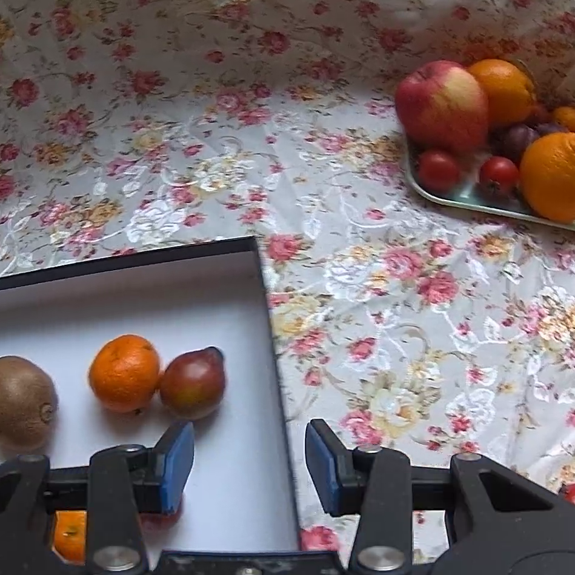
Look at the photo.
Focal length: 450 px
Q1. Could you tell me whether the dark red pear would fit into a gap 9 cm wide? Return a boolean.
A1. true

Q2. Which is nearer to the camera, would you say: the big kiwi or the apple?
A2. the big kiwi

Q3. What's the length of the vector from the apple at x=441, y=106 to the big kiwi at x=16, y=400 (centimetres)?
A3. about 32.8 cm

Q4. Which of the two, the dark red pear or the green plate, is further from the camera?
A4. the green plate

